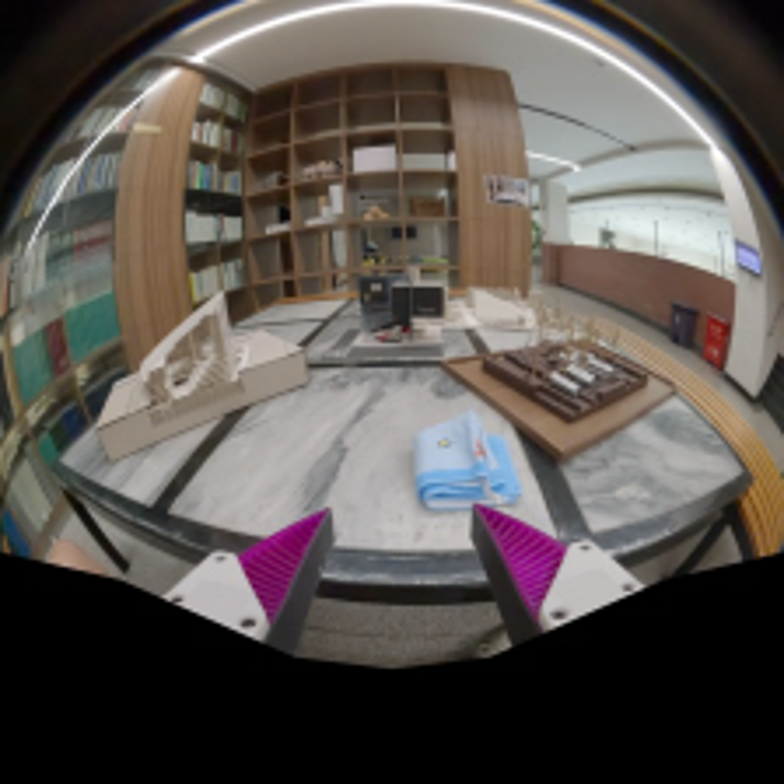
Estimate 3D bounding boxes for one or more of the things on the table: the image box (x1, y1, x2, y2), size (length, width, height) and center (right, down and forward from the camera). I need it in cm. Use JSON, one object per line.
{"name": "folded blue cloth", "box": [413, 410, 522, 511], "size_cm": [14.0, 12.2, 6.1], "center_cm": [10.1, 9.5, 40.5]}

